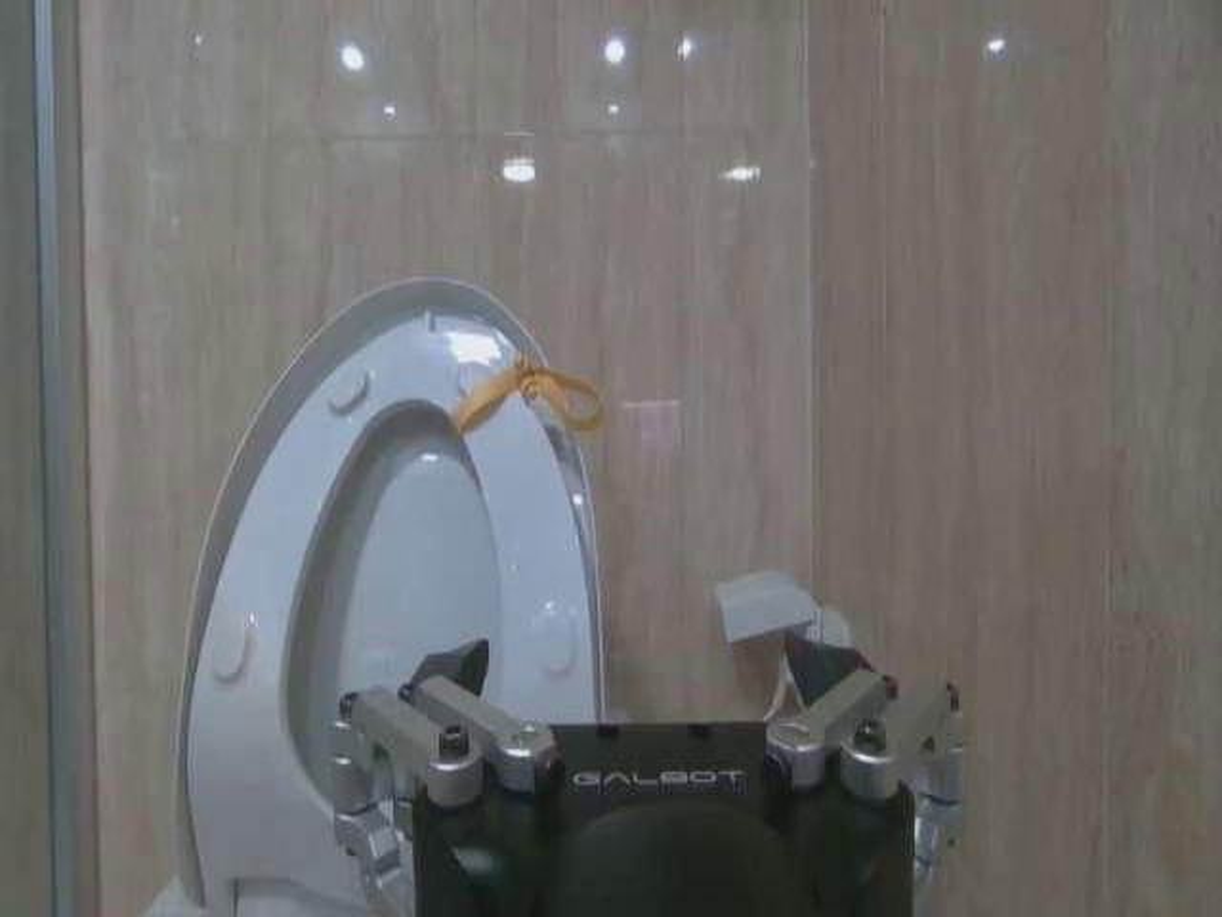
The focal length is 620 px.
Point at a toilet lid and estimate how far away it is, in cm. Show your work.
Pixel: (379, 539)
Opposite edges: (195, 590), (596, 590)
Span in the image = 596 - 195 = 401 px
Actual span ~ 38.6 cm
Depth = focal length * actual span / span in the image = 620 * 38.6 / 401 = 59.7 cm
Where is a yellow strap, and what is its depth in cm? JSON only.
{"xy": [524, 377], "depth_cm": 61.8}
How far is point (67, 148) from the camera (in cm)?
88.9
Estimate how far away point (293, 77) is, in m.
0.905
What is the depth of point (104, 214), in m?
0.909
